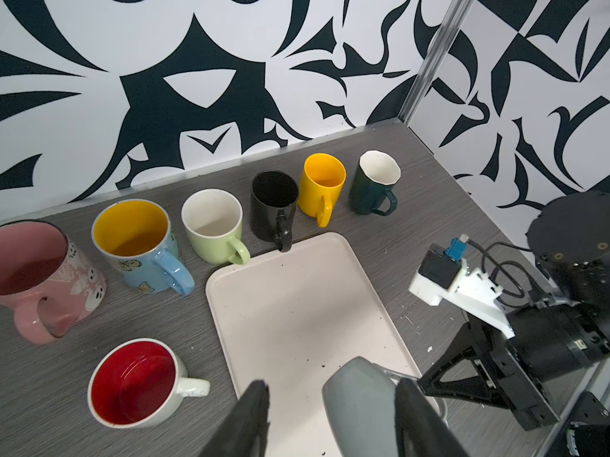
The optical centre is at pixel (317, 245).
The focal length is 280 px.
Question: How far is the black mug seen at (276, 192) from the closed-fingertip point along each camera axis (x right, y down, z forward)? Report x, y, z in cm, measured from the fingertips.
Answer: (-9.7, -12.9, 41.7)

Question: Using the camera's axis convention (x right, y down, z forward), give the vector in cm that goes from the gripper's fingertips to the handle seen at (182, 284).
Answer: (-19.5, 0.7, 27.6)

